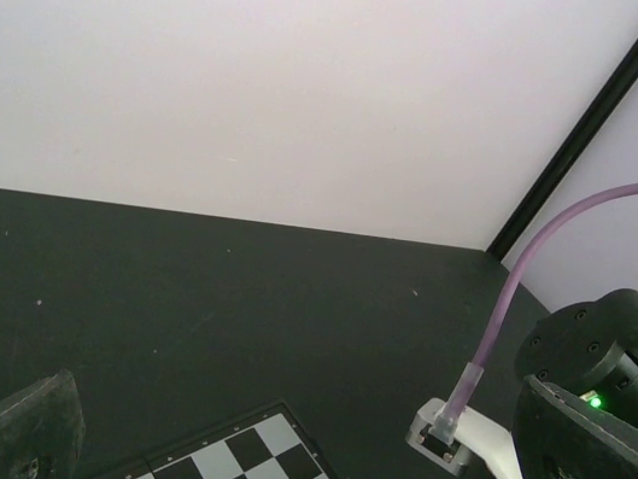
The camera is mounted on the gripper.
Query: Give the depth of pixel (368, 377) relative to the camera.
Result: From where the picture was taken, pixel (368, 377) is about 54.0 centimeters away.
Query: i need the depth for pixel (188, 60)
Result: Looking through the camera, pixel (188, 60) is about 57.1 centimeters away.
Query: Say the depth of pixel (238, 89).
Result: Pixel (238, 89) sits 61.7 centimeters from the camera.
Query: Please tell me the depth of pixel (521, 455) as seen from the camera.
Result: In camera coordinates, pixel (521, 455) has a depth of 9.4 centimeters.
